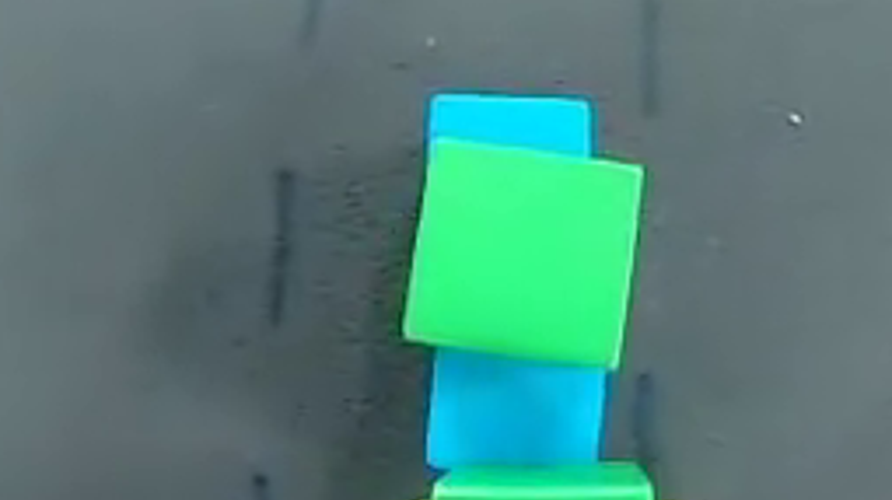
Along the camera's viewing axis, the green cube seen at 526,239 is 103 mm out.
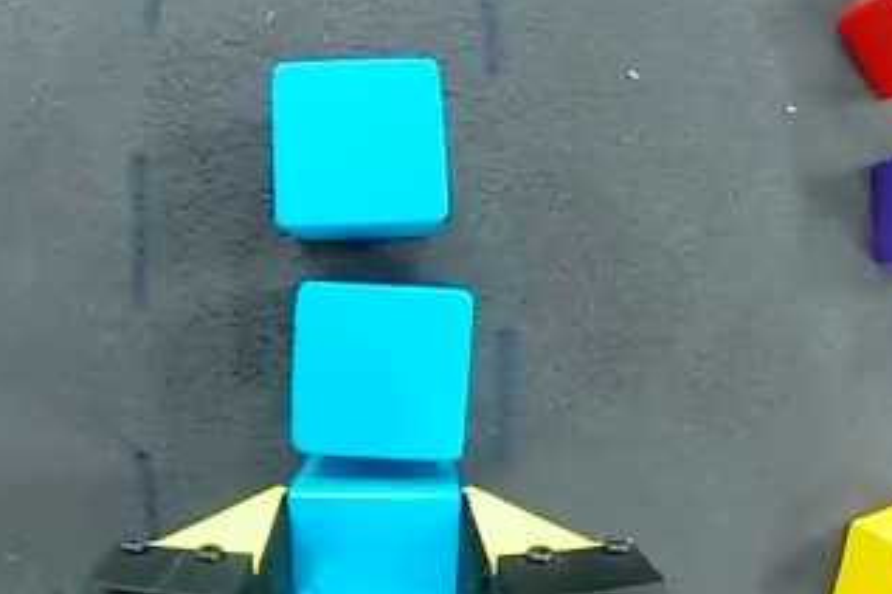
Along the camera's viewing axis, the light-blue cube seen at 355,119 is 100 mm out.
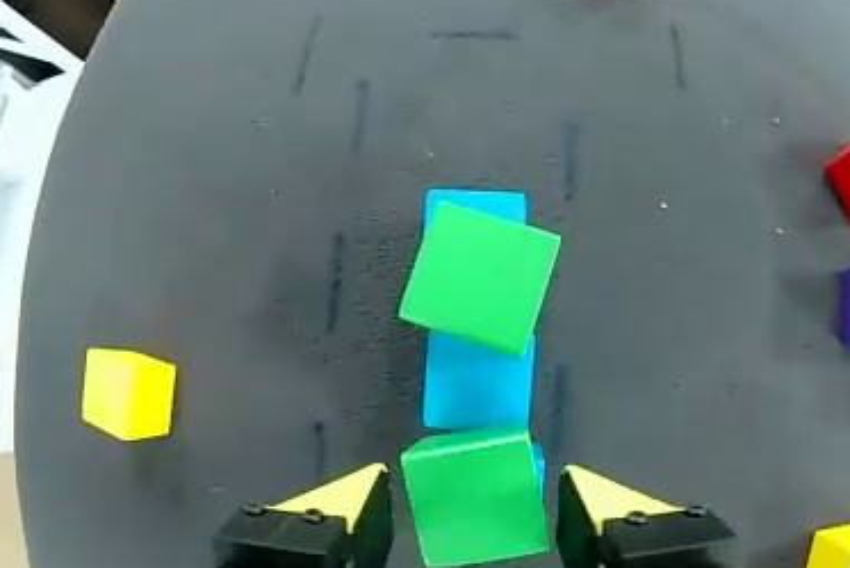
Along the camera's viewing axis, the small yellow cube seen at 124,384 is 144 mm out.
